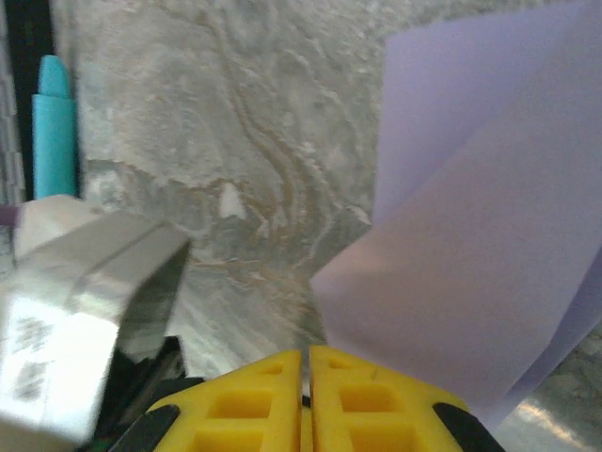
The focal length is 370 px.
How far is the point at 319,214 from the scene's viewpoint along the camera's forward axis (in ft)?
0.44

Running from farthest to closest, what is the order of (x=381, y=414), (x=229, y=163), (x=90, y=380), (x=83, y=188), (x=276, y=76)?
1. (x=83, y=188)
2. (x=229, y=163)
3. (x=276, y=76)
4. (x=90, y=380)
5. (x=381, y=414)

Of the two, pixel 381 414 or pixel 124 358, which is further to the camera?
pixel 124 358

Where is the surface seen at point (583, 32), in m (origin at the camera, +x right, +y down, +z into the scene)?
(0.058, -0.040, 0.075)

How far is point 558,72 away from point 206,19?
155 millimetres

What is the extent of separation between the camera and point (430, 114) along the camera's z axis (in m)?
0.10

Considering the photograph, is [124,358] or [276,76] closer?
[124,358]

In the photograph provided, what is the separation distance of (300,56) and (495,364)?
11.6 centimetres

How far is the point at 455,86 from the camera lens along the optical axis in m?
0.09

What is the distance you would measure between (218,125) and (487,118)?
12.4 centimetres

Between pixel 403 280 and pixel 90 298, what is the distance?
0.269ft

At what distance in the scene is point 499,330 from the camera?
0.299 feet

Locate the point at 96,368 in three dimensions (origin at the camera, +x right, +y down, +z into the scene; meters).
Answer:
(-0.046, 0.032, 0.082)

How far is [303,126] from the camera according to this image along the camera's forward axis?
5.35 inches

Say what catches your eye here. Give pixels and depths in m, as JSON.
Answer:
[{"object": "sheet", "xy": [470, 235], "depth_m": 0.094}, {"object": "pen", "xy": [54, 122], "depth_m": 0.341}]

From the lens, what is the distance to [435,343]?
0.10 meters

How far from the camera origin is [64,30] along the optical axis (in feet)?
1.18

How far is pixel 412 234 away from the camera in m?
0.11
